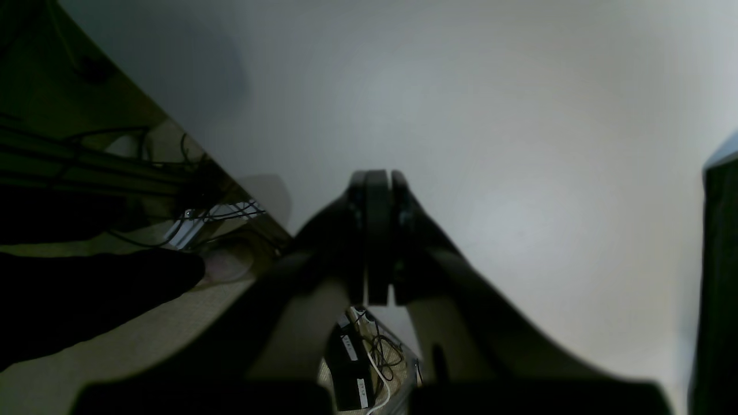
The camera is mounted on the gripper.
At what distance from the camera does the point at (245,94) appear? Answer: Looks like 18.4 centimetres.
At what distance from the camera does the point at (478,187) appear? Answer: Looks like 19.9 centimetres.
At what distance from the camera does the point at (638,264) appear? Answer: Looks like 21.4 centimetres.
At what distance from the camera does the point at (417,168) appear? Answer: Looks like 19.4 centimetres.
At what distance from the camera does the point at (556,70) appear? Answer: Looks like 20.5 centimetres.
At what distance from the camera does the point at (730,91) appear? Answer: Looks like 22.1 centimetres.
